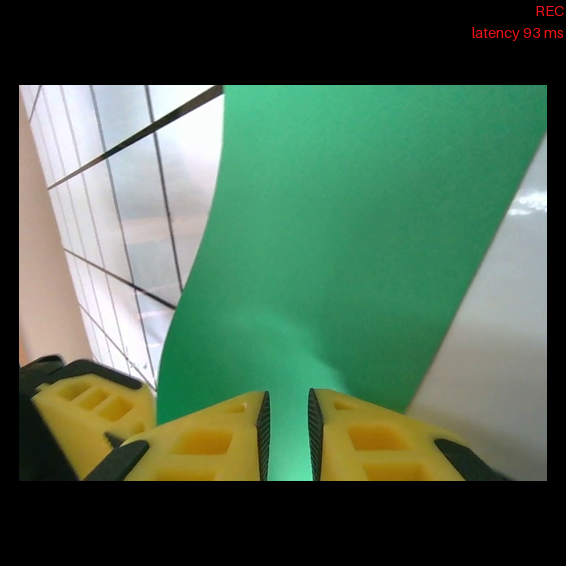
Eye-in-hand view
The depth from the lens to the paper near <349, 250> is 8.7 centimeters.
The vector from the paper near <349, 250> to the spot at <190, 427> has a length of 5.8 centimeters.
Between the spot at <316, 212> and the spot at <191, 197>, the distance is 7.8 centimeters.
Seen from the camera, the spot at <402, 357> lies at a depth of 8.2 centimeters.
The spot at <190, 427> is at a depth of 7.0 centimeters.
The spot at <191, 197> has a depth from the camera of 14.8 centimeters.
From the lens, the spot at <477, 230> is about 6.2 centimeters away.
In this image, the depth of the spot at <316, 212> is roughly 9.3 centimeters.
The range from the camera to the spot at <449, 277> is 6.8 centimeters.
